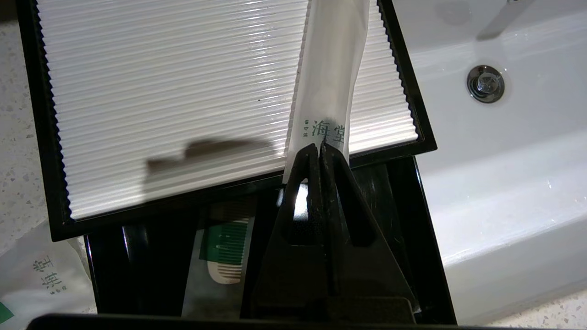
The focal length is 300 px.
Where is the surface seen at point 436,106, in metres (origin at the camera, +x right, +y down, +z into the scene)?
(0.197, -0.084, 0.408)

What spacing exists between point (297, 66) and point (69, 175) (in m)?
0.14

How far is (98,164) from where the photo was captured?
0.524 feet

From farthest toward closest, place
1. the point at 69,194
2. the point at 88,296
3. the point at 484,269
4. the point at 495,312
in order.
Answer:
the point at 484,269 > the point at 495,312 > the point at 88,296 > the point at 69,194

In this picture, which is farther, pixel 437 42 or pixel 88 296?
pixel 437 42

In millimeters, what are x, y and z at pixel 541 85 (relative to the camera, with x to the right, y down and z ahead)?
(360, -118, 426)

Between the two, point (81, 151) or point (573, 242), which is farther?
point (573, 242)

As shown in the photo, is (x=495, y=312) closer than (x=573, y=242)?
Yes

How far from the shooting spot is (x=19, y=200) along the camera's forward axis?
21.4 cm

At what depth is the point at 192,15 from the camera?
0.18 meters

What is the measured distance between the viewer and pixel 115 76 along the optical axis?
0.17 metres

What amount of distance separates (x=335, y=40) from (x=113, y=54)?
0.419 feet

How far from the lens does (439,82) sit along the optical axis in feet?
1.36

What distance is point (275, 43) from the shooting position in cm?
17.7

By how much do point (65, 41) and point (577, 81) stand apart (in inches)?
23.70

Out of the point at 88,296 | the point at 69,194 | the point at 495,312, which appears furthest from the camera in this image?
the point at 495,312

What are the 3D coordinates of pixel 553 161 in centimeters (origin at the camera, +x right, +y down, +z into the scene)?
(36.4, -0.8, 41.0)

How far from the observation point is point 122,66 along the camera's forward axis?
169 mm

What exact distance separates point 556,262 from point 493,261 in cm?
8.0

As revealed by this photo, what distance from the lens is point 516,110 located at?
421mm

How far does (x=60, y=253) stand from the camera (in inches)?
7.56

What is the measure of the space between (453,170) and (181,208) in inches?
14.35

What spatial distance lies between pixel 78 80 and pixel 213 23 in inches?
3.28
